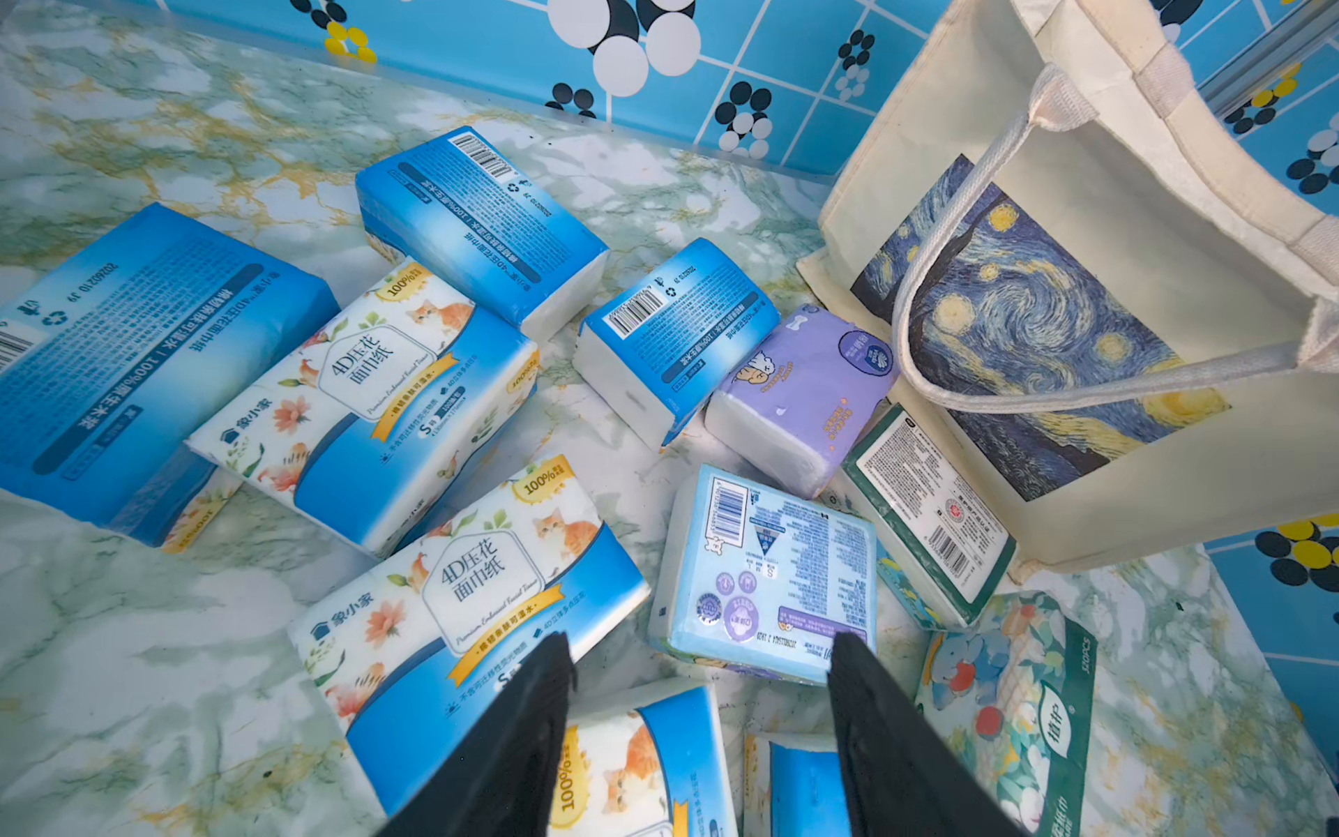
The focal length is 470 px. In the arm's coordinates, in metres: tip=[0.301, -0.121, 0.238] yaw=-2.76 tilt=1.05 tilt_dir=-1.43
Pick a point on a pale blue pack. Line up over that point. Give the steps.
Pale blue pack: pixel (453, 207)
Spot straight below the gripper: (549, 677)
Offset right in the image ≈ -0.105 m
Offset up in the image ≈ 0.243 m
Image right, in the arm's axes = (cos(yaw), sin(yaw)) = (cos(-2.76), sin(-2.76)) = (-0.928, -0.372)
Image up, in the arm's axes = (-sin(yaw), cos(yaw)) = (0.372, -0.928)
Move = offset right × image right + offset up × image up = -0.105 × (-0.928, -0.372) + 0.243 × (0.372, -0.928) = (0.188, -0.186) m
Goal = tip + move = (0.301, -0.121) + (0.188, -0.186) = (0.489, -0.307) m
Distance to move = √(0.188² + (-0.186)²) = 0.264 m
Already lined up (within 0.02 m)? 0.264 ≥ 0.02, so no
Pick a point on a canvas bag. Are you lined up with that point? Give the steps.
Canvas bag: pixel (1197, 239)
Spot straight below the gripper: (549, 677)
Offset right in the image ≈ 0.282 m
Offset up in the image ≈ 0.190 m
Image right, in the arm's axes = (cos(yaw), sin(yaw)) = (cos(-2.76), sin(-2.76)) = (-0.928, -0.372)
Image up, in the arm's axes = (-sin(yaw), cos(yaw)) = (0.372, -0.928)
Move = offset right × image right + offset up × image up = 0.282 × (-0.928, -0.372) + 0.190 × (0.372, -0.928) = (-0.191, -0.281) m
Goal = tip + move = (0.301, -0.121) + (-0.191, -0.281) = (0.110, -0.402) m
Distance to move = √((-0.191)² + (-0.281)²) = 0.340 m
Lined up (within 0.02 m)? 0.340 ≥ 0.02, so no
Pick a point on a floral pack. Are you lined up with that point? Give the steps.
Floral pack: pixel (356, 428)
Spot straight below the gripper: (549, 677)
Offset right in the image ≈ -0.114 m
Offset up in the image ≈ 0.097 m
Image right, in the arm's axes = (cos(yaw), sin(yaw)) = (cos(-2.76), sin(-2.76)) = (-0.928, -0.372)
Image up, in the arm's axes = (-sin(yaw), cos(yaw)) = (0.372, -0.928)
Move = offset right × image right + offset up × image up = -0.114 × (-0.928, -0.372) + 0.097 × (0.372, -0.928) = (0.142, -0.048) m
Goal = tip + move = (0.301, -0.121) + (0.142, -0.048) = (0.443, -0.169) m
Distance to move = √(0.142² + (-0.048)²) = 0.150 m
Lined up (within 0.02 m)? 0.150 ≥ 0.02, so no
